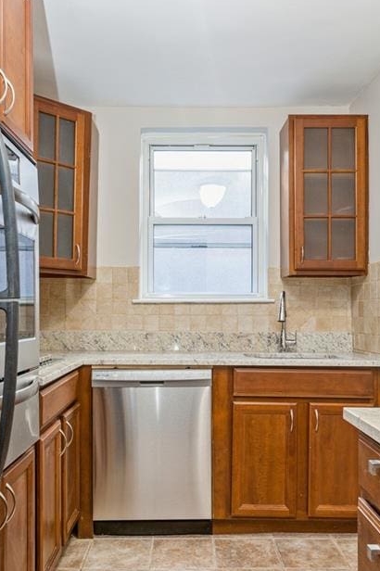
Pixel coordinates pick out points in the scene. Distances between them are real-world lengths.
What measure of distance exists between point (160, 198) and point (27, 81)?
5.59 ft

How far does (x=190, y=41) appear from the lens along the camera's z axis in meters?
2.53

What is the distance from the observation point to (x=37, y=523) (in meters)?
1.91

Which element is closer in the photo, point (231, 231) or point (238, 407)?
point (238, 407)

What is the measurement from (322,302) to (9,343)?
2497 mm

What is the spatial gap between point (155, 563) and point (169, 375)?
0.88 meters

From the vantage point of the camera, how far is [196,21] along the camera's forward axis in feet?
7.73

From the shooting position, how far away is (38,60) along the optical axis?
276cm

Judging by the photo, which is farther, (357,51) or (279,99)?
(279,99)

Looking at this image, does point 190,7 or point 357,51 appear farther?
point 357,51

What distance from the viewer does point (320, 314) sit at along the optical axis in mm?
3322

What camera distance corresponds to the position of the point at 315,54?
8.77 ft

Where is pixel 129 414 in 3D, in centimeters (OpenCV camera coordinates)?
(-32, 68, 270)

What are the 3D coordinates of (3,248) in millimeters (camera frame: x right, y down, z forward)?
(-516, -101, 1429)

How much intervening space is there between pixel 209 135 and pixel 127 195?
2.25 ft

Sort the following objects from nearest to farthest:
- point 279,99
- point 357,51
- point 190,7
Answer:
point 190,7
point 357,51
point 279,99

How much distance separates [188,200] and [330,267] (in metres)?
1.06

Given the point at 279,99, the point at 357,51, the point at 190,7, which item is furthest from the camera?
the point at 279,99

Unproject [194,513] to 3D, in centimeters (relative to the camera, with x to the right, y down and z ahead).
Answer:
(2, 121, 270)

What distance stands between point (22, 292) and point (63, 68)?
67.3 inches

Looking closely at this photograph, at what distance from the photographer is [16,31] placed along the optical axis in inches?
67.4

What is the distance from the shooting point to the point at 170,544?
260cm

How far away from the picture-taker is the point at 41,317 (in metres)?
3.32
